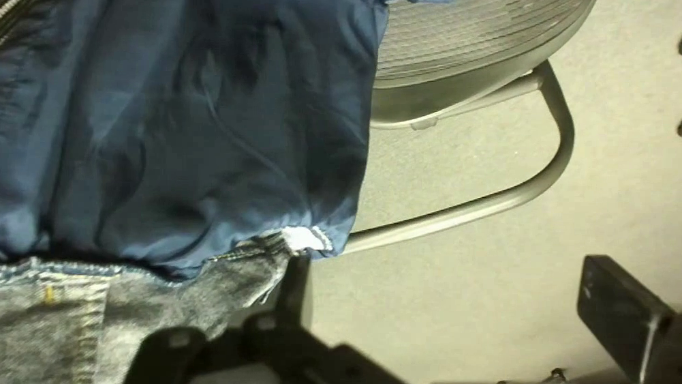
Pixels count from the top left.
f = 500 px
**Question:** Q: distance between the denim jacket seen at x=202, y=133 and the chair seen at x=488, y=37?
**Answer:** Approx. 53.2 cm

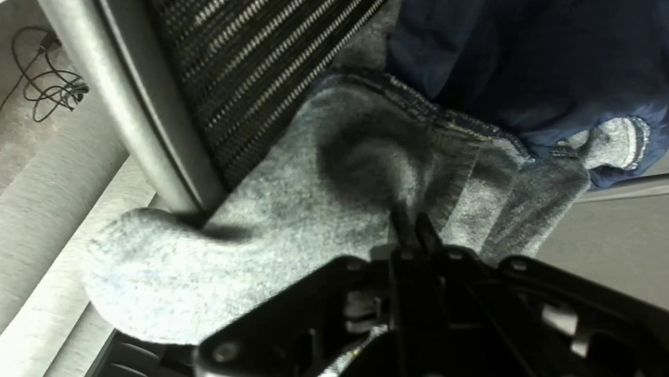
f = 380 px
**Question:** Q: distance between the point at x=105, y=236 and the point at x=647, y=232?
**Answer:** Approx. 188.0 cm

